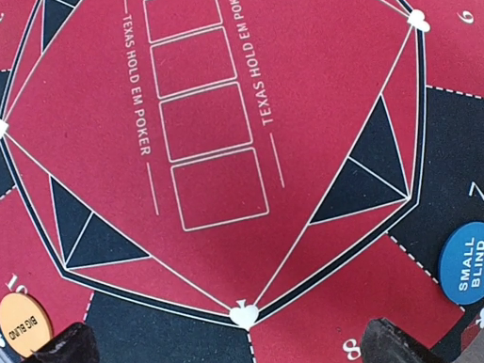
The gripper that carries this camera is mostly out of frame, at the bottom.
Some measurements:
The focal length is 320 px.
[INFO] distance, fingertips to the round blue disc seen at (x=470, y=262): 14.7 cm.
